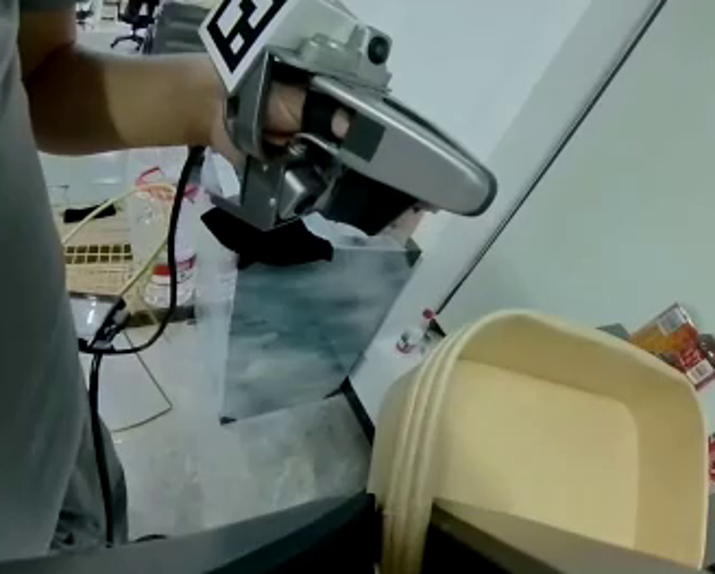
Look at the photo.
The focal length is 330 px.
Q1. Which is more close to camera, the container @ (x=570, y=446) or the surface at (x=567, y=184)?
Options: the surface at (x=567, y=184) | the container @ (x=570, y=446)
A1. the container @ (x=570, y=446)

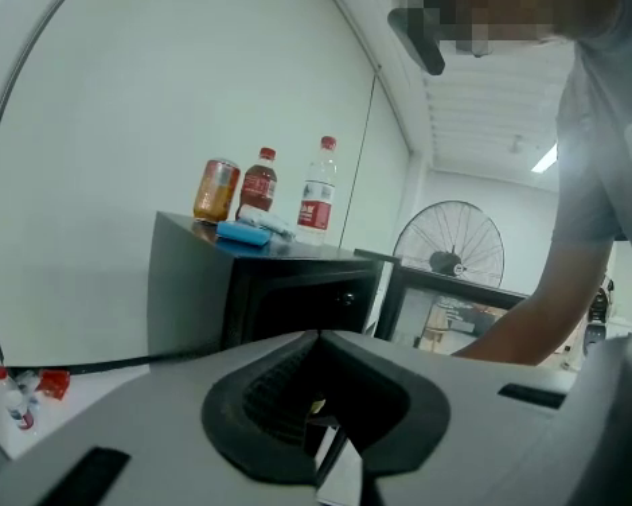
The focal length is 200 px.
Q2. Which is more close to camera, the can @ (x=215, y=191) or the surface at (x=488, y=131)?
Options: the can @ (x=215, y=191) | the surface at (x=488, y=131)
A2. the can @ (x=215, y=191)

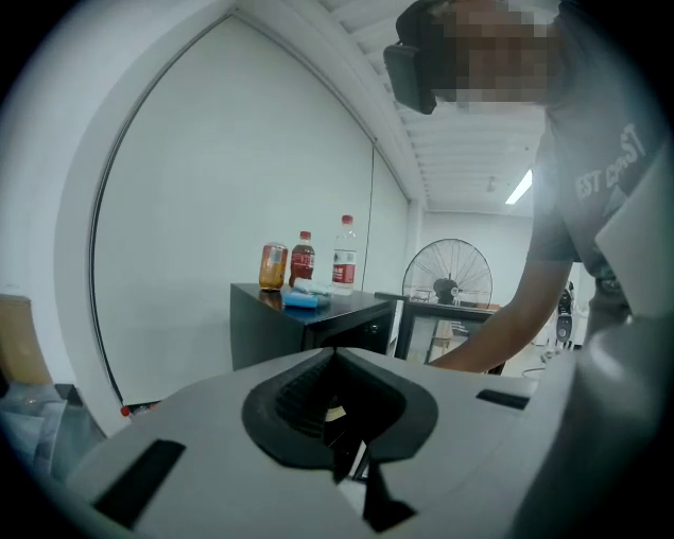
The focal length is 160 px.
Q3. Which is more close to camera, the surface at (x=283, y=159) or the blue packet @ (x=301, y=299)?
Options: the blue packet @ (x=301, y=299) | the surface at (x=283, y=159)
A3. the blue packet @ (x=301, y=299)

